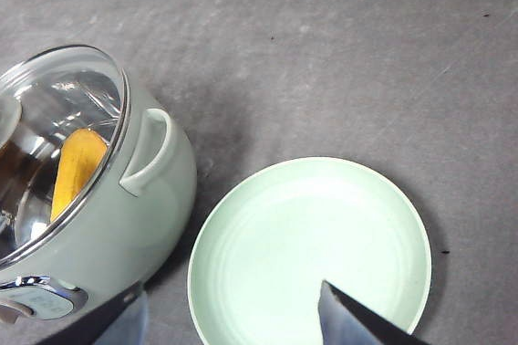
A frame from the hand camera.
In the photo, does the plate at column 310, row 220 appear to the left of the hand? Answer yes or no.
No.
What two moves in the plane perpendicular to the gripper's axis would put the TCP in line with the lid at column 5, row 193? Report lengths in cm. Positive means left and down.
(24.7, 7.1)
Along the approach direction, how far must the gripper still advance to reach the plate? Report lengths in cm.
22.5
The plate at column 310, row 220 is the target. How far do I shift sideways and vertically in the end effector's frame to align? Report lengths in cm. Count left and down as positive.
(-7.0, 6.7)
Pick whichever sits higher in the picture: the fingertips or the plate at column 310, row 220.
The plate at column 310, row 220.
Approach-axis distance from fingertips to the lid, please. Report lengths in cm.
31.2
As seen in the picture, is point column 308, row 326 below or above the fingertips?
Below.
